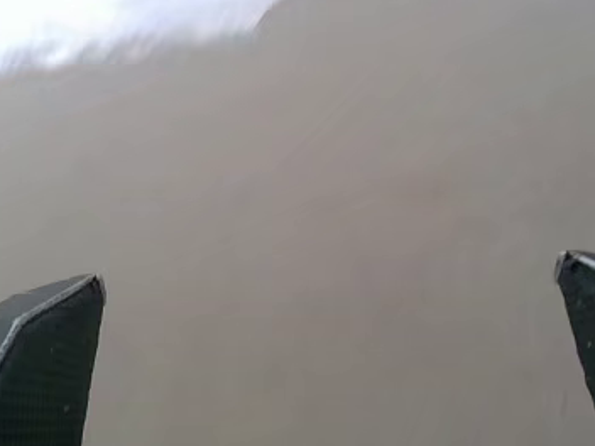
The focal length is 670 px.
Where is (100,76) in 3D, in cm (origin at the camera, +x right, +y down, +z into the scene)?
(-7.3, -5.4, 24.6)

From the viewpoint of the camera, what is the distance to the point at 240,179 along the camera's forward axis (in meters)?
0.220

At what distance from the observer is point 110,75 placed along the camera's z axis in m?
0.246

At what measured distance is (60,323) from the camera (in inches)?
3.25

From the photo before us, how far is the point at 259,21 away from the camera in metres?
0.256

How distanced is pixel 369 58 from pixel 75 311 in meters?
0.181

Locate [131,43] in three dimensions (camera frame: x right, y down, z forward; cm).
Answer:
(-6.3, -6.8, 25.3)

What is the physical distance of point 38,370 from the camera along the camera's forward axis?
2.94 inches

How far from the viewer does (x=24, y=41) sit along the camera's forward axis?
0.257 meters

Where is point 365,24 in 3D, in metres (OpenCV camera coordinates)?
(0.025, -0.074, 0.252)

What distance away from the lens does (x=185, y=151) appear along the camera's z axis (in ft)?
0.746

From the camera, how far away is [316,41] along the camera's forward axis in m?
0.249

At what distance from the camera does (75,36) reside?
0.840 ft
